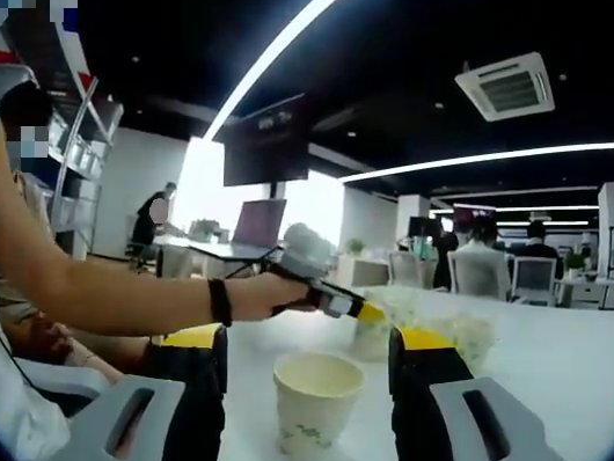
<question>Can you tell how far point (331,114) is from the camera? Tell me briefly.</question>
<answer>Looking through the camera, point (331,114) is about 3.43 metres away.</answer>
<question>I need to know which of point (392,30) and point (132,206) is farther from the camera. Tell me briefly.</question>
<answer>Of point (392,30) and point (132,206), the more distant from the viewpoint is point (132,206).</answer>
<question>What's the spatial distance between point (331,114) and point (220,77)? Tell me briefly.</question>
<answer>Point (331,114) and point (220,77) are 1.74 metres apart.</answer>
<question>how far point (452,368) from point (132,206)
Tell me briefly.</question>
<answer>Point (132,206) lies at a distance from point (452,368) of about 5.07 metres.</answer>
